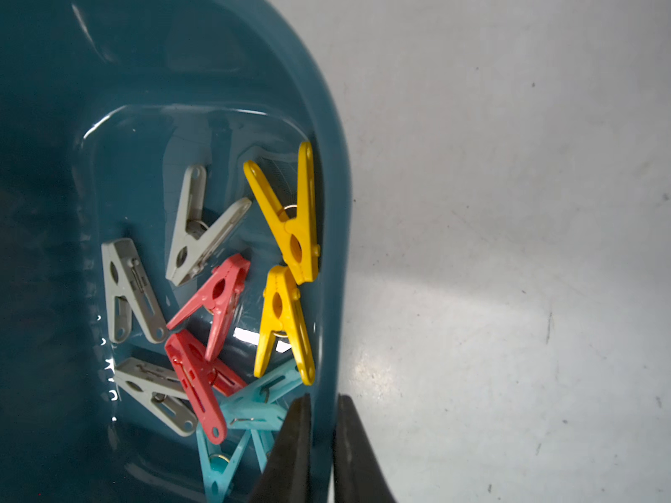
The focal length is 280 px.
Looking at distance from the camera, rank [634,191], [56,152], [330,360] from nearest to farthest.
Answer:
[330,360] → [634,191] → [56,152]

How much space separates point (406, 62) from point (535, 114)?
0.173ft

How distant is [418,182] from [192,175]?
101 millimetres

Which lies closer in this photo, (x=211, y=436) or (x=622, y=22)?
(x=622, y=22)

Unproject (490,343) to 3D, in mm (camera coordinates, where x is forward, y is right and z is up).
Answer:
(131, 70, -39)

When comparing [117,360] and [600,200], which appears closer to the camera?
[600,200]

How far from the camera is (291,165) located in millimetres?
124

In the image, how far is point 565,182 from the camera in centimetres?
11.4

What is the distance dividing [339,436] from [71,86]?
17.3cm

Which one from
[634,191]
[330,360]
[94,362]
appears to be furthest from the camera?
[94,362]

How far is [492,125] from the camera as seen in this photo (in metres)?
0.114

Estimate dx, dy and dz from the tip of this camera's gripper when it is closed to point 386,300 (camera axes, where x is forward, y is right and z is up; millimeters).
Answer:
(40, 27, 29)

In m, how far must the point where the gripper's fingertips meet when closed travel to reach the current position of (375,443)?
0.077

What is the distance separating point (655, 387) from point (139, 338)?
9.89 inches

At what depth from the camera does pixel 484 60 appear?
110 mm

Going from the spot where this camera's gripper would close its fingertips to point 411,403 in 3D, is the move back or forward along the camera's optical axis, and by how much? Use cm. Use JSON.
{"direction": "forward", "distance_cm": 4.9}

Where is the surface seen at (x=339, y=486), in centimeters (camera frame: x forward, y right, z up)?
(6.5, 0.1, -5.0)

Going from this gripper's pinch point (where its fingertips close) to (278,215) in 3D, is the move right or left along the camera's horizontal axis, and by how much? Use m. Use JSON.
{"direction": "left", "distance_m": 0.021}

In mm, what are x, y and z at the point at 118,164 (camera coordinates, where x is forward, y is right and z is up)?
(139, -111, 41)

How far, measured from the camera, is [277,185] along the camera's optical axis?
12.7cm

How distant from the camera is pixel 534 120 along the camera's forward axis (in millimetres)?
111

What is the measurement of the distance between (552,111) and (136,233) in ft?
0.641

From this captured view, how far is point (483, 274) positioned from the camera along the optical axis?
0.411 ft

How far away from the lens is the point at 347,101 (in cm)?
12.0

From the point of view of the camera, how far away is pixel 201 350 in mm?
148

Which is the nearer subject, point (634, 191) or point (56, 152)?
point (634, 191)

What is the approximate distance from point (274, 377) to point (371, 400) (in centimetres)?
5.2
